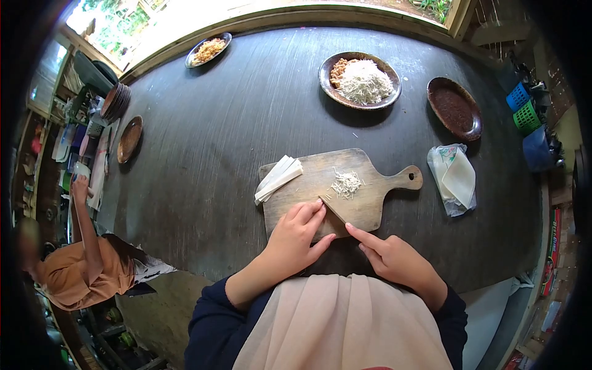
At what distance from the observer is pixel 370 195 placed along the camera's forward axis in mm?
332

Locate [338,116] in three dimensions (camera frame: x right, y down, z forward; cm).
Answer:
(8.5, -16.3, 37.6)

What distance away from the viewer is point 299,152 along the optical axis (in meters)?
0.377

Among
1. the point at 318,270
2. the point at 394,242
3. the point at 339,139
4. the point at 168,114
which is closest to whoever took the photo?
the point at 394,242

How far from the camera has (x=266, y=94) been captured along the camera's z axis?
0.410 m

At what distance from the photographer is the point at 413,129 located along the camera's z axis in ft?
1.148

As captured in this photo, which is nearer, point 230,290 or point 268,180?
point 230,290

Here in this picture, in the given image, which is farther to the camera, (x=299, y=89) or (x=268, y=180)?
(x=299, y=89)

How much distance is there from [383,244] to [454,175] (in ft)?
0.783

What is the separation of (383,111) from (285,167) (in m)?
0.251

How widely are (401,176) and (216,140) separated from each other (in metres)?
0.413

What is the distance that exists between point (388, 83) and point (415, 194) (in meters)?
0.256

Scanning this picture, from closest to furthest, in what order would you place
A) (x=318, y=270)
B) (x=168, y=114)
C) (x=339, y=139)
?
(x=318, y=270) → (x=339, y=139) → (x=168, y=114)

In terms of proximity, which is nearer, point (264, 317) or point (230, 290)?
point (264, 317)

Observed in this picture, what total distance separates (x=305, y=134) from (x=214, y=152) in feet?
0.700

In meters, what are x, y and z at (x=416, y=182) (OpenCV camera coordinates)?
(0.230, -0.020, 0.319)

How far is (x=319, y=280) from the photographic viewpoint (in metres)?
0.261

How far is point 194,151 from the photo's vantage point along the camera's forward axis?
1.360 ft

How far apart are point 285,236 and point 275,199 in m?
0.095

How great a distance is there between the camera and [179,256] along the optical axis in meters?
0.378

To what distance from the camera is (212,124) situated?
1.379ft

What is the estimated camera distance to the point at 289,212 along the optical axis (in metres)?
0.306

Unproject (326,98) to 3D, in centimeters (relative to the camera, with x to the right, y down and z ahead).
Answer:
(6.2, -21.1, 38.8)
